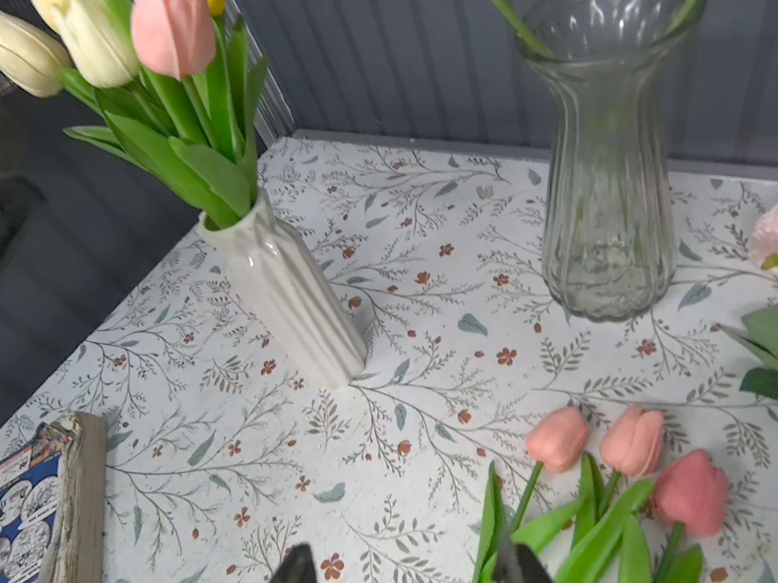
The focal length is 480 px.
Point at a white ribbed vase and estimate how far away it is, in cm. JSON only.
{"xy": [285, 293], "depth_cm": 34.9}
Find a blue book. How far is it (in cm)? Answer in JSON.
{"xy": [3, 545], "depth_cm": 40.5}
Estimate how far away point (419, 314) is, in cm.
46.4
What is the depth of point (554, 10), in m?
0.280
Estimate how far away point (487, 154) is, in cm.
58.6
